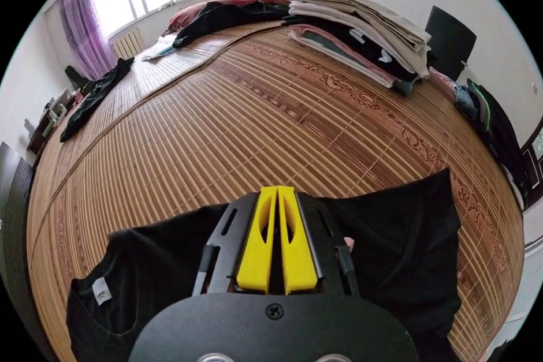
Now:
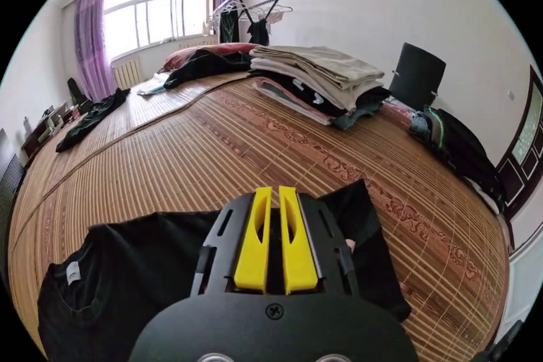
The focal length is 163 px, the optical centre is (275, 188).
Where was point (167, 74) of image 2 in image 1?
[174, 35]
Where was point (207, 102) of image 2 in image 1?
[235, 55]
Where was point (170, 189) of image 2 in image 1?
[211, 170]
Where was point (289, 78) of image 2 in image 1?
[345, 27]
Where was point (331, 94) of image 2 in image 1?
[400, 54]
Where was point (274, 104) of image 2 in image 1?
[323, 56]
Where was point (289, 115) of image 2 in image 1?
[345, 71]
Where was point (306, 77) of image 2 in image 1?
[368, 28]
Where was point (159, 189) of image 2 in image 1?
[194, 171]
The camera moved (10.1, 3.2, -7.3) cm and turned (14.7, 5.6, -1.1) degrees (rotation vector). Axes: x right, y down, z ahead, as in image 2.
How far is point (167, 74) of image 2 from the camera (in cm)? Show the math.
Match in image 1: (174, 35)
Lens distortion: too large to triangulate
Depth ~ 91.1 cm
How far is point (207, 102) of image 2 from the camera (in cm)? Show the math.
Match in image 1: (235, 55)
Lens distortion: too large to triangulate
Depth ~ 52.6 cm
